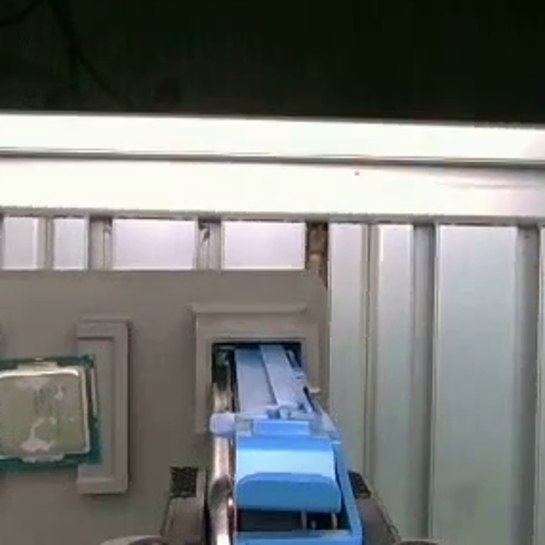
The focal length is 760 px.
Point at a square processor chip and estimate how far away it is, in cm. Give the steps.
Position in the image: (42, 401)
Edge pixels: (40, 360), (46, 465)
Span in the image = sqrt((46 - 40)**2 + (465 - 360)**2) = 105 px
Physical span ~ 3.6 cm
Depth = focal length * physical span / span in the image = 760 * 3.6 / 105 = 26.1 cm
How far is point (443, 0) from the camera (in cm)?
111.8
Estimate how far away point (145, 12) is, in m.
1.105
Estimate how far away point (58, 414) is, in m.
0.254
